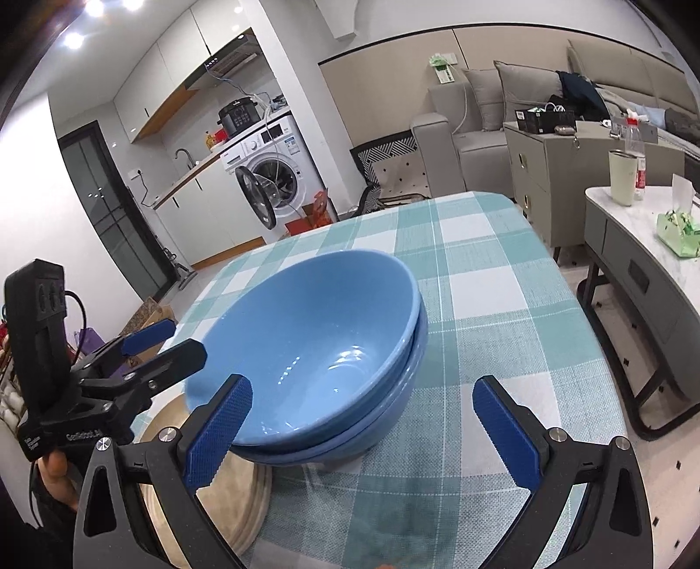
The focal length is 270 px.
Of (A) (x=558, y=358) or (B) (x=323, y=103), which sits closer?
(A) (x=558, y=358)

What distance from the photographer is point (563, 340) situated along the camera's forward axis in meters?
0.185

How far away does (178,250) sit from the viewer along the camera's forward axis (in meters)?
2.302

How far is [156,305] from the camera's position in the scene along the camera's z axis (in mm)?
1467

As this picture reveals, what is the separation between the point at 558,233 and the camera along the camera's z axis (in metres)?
0.690

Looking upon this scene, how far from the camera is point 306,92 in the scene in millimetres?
1221

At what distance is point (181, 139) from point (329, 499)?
10.400 feet

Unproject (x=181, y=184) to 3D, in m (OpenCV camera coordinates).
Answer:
(-1.583, -1.031, 1.780)

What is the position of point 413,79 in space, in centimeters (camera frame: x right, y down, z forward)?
(36.2, -159.8, 140.2)

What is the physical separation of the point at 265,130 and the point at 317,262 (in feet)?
5.372

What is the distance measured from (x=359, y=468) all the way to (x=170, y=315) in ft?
4.506

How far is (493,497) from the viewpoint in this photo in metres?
0.124

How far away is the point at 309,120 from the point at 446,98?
0.938 metres

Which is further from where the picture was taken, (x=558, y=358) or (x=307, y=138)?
(x=307, y=138)

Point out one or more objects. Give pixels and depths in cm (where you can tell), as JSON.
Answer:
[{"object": "teal checked tablecloth", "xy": [495, 307], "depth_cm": 24.5}, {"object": "low white marble table", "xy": [648, 228]}, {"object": "beige plate", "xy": [228, 504], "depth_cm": 15.6}]

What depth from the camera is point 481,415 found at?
0.098 m

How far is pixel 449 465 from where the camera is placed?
0.506 ft
